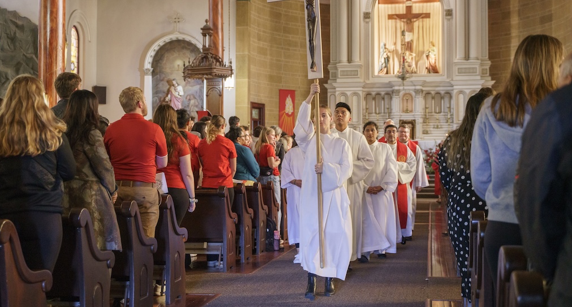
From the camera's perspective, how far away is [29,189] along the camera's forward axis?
3.48 m

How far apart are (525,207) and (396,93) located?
59.4 feet

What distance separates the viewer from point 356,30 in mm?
19559

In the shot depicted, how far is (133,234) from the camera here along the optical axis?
4.55 metres

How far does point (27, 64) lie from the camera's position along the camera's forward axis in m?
14.5

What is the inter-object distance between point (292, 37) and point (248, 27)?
2.39 meters

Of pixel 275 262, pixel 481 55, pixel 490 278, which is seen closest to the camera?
pixel 490 278

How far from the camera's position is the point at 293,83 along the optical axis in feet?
66.3

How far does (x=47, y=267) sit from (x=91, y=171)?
0.86m

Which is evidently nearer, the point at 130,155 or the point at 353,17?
the point at 130,155

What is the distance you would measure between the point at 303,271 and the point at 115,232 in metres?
3.25

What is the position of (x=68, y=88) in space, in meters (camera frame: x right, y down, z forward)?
(-1.53, -0.46, 4.52)

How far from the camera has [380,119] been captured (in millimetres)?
19753

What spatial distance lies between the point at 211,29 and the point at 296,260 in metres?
9.27

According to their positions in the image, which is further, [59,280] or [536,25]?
[536,25]

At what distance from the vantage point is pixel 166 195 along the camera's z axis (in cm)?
542

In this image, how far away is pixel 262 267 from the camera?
741 centimetres

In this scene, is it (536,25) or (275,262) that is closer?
(275,262)

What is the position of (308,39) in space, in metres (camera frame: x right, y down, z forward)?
(0.21, -1.04, 5.91)

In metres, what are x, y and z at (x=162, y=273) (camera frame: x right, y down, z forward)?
(-1.04, 1.02, 5.46)

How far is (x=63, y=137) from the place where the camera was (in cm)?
371

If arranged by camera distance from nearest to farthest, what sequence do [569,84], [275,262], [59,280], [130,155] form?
1. [569,84]
2. [59,280]
3. [130,155]
4. [275,262]

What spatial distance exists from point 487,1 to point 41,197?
18987 millimetres
